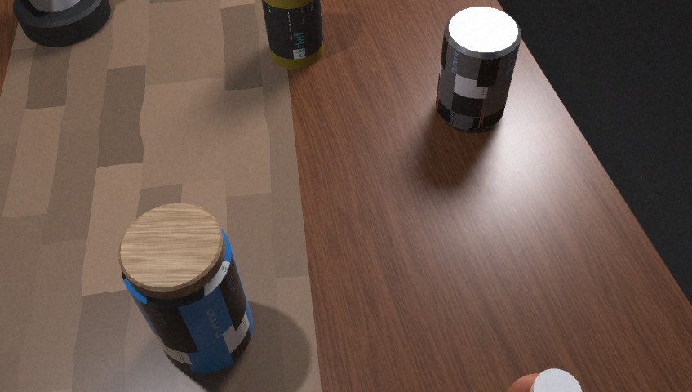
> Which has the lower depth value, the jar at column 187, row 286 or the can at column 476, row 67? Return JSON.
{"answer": "jar"}
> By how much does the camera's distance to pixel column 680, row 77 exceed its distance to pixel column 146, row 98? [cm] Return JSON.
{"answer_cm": 110.3}
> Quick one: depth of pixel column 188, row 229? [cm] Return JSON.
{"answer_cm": 48.9}
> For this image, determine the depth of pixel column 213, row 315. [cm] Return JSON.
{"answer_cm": 50.4}
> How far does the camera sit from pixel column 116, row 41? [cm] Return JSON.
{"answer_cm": 82.7}
